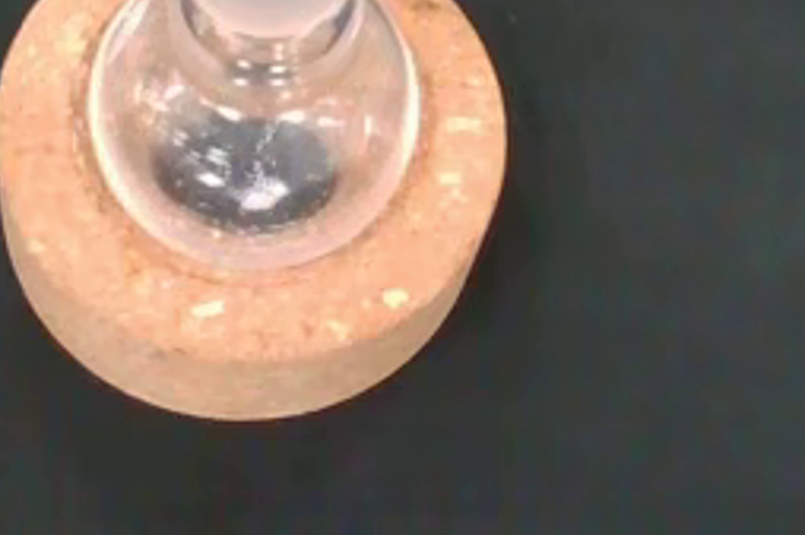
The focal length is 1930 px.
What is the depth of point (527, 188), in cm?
33.2
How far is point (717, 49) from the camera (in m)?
0.351
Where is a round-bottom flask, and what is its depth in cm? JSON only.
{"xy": [255, 90], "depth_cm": 27.3}
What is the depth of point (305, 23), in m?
0.262
